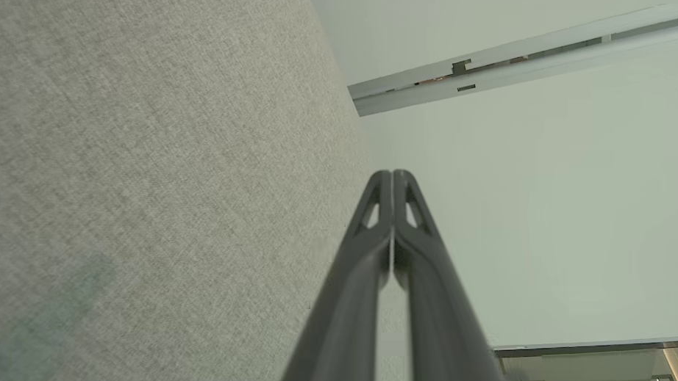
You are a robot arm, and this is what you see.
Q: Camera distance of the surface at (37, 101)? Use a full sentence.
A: Relative to the camera, the surface at (37, 101) sits at a depth of 132 millimeters.
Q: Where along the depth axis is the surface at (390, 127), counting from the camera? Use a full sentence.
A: Relative to the camera, the surface at (390, 127) sits at a depth of 750 millimeters.
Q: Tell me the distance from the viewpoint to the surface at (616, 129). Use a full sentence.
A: The surface at (616, 129) appears at a camera distance of 615 millimeters.
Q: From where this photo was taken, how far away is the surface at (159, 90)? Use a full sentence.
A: From where the picture was taken, the surface at (159, 90) is about 176 millimeters away.
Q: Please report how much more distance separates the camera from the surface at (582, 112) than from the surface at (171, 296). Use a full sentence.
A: The camera's distance to the surface at (582, 112) is greater than its distance to the surface at (171, 296) by 449 millimeters.
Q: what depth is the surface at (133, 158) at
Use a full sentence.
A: The range from the camera to the surface at (133, 158) is 162 millimeters.
